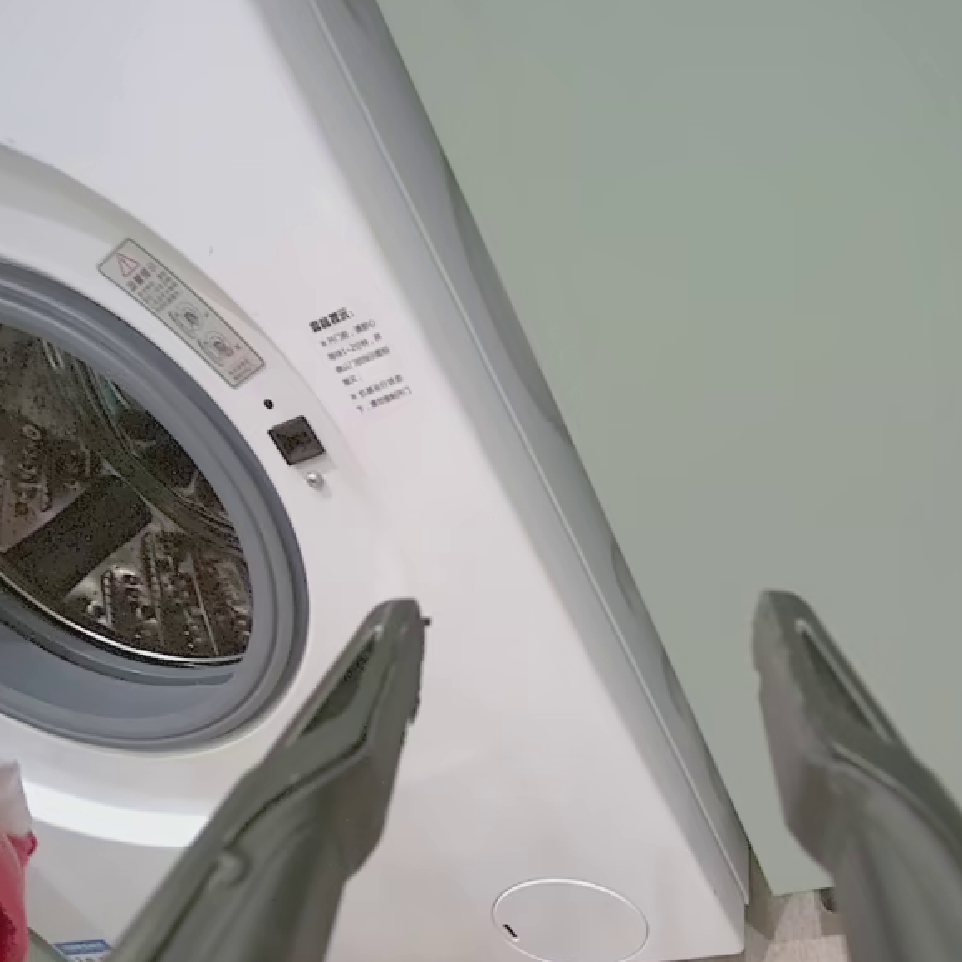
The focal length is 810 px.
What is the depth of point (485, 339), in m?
0.373
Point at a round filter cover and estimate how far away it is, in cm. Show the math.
Location: (569, 921)
Edge pixels: (495, 923), (647, 923)
Apparent size = 647 - 495 = 152 px
Real size ~ 11.0 cm
Depth = focal length * real size / apparent size = 810 * 11.0 / 152 = 58.6 cm
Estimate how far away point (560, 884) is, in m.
0.549
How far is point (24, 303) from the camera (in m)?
0.389
